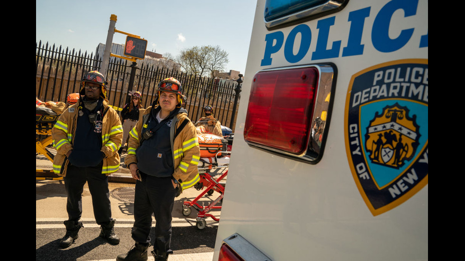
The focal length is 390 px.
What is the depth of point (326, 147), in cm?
80.3
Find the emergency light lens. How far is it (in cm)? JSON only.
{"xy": [282, 109], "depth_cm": 85.1}
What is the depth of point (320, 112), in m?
0.807
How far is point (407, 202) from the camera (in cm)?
70.9
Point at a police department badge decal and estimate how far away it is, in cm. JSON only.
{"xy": [388, 131], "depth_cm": 73.2}
